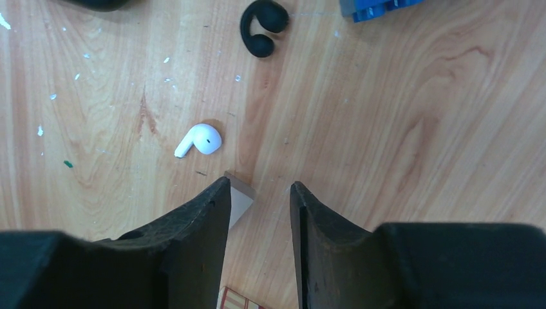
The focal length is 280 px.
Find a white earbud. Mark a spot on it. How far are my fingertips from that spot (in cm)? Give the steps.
Where the fingertips would meet: at (259, 186), depth ≈ 14.9 cm
White earbud: at (203, 136), depth ≈ 15.6 cm
Forward = object depth − fingertip depth = 15.6 − 14.9 = 0.7 cm
Right of the fingertips ≈ -3.2 cm
Down from the fingertips ≈ -2.7 cm
Straight-line distance = √(forward² + right² + down²) = √(0.7² + (-3.2)² + (-2.7)²) = 4.2 cm
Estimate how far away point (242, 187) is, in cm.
17.2
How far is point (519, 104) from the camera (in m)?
0.150
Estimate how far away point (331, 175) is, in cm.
17.2
